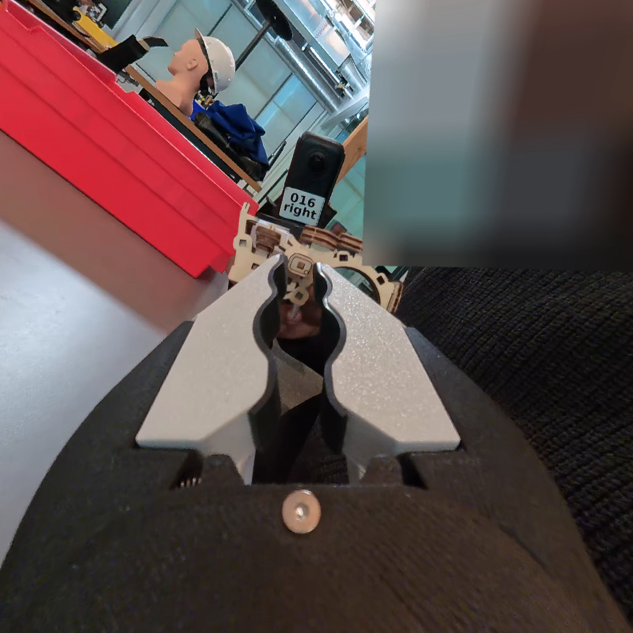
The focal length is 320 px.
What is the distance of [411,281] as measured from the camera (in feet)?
1.040

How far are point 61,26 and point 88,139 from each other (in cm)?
371.3

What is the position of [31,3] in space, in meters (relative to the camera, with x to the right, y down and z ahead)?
(-2.012, -2.217, 2.041)

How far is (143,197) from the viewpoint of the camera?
32.8 centimetres

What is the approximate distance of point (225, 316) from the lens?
3.82 inches

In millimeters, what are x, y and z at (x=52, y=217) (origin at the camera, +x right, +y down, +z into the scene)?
(-220, -84, 255)

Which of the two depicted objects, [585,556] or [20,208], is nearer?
[585,556]

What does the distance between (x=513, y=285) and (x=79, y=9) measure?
13.813 ft

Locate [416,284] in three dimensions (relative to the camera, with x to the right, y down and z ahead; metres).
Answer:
(0.095, -0.032, 0.307)

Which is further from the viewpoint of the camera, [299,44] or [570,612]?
[299,44]

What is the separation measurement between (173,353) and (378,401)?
5.3cm

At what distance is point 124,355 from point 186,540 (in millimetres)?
189

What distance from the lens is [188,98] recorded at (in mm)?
1501

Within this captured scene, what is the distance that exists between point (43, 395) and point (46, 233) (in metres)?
0.153

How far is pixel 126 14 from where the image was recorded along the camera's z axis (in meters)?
4.446

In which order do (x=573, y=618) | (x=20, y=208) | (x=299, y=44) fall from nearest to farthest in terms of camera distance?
(x=573, y=618), (x=20, y=208), (x=299, y=44)

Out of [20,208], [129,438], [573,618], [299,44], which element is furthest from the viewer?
[299,44]

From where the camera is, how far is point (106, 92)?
0.281 m

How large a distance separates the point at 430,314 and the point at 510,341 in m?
0.070

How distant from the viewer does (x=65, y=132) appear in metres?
0.295

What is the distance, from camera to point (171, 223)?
0.342 meters

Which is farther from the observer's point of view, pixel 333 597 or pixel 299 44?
pixel 299 44

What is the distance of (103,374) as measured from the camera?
183 mm
